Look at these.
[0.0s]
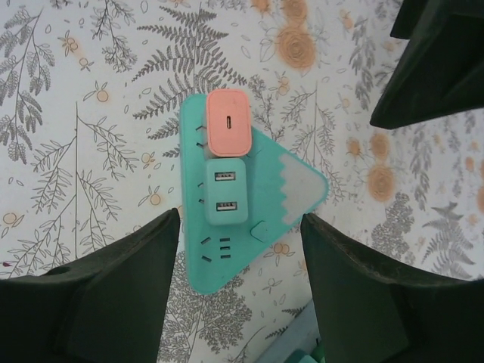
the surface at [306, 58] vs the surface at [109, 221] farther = The surface at [306, 58].
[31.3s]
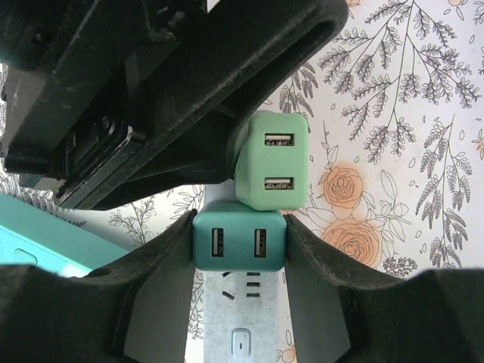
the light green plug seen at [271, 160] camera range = 12.1 cm.
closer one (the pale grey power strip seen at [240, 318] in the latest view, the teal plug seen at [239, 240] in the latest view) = The teal plug.
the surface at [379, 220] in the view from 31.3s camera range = 19.8 cm.
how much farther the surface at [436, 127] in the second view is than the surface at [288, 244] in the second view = 7.3 cm.
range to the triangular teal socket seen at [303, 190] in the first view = 23.8 cm.
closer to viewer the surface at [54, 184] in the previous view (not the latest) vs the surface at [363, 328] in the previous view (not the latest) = The surface at [363, 328] in the previous view (not the latest).
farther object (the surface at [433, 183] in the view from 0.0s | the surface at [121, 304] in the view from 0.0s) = The surface at [433, 183] in the view from 0.0s.
